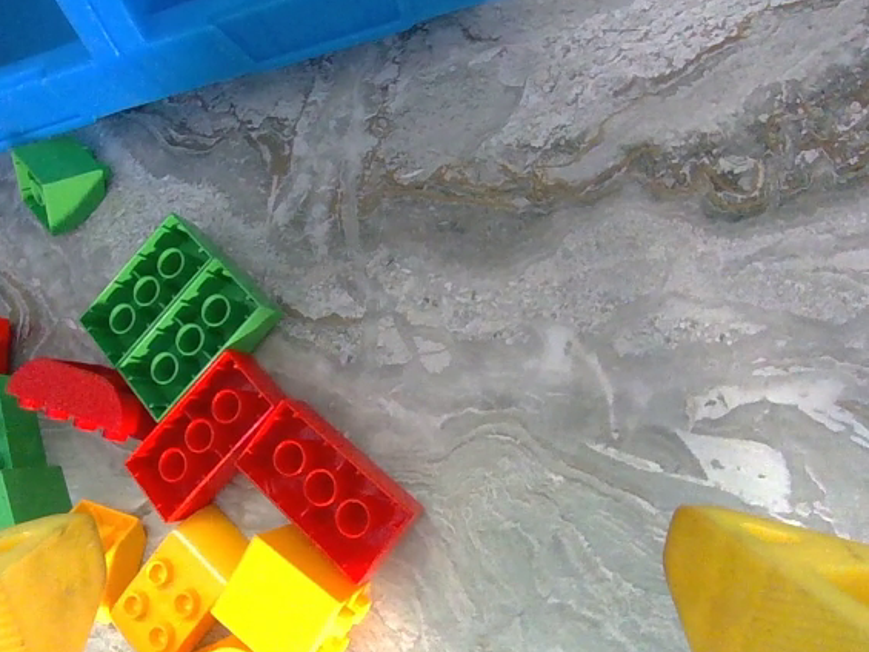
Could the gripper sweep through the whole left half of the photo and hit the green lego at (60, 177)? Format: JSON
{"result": "yes"}
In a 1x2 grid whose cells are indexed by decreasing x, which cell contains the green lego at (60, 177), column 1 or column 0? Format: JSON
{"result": "column 1"}
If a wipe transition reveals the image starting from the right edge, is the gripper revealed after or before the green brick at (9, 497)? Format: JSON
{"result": "before"}
